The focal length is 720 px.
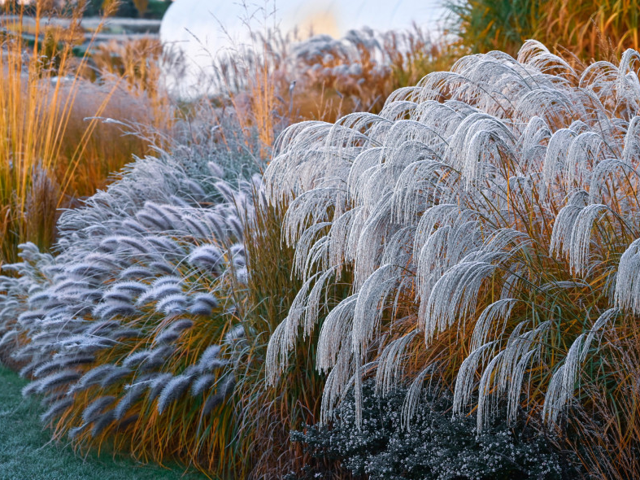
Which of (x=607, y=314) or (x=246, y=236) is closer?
(x=607, y=314)

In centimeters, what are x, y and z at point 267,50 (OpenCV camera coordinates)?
(-58, -213, 814)

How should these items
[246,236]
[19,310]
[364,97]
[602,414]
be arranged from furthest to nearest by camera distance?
1. [364,97]
2. [19,310]
3. [246,236]
4. [602,414]

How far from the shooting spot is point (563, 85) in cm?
315

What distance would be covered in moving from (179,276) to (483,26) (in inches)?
196

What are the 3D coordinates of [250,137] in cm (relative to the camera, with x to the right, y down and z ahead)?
(-53, -78, 552)

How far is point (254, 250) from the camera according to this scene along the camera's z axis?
123 inches

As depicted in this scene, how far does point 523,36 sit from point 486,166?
188 inches

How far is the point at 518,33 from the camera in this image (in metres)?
6.99

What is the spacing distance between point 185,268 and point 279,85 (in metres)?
5.12

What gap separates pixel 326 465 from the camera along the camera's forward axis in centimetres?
288

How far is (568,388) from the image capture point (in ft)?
6.38

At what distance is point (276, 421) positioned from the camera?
2.97 metres

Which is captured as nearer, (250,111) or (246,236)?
(246,236)

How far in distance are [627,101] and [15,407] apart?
11.3 ft

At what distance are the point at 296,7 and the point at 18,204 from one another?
34.1 feet

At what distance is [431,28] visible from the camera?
38.9 feet

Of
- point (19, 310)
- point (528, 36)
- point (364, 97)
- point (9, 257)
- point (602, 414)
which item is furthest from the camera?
point (364, 97)

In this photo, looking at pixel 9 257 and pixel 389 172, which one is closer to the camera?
pixel 389 172

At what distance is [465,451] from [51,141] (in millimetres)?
5377

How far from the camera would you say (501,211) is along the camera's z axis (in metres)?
2.62

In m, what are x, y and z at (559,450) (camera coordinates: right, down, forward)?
(0.75, 0.65, 2.21)

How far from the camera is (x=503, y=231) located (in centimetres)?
226
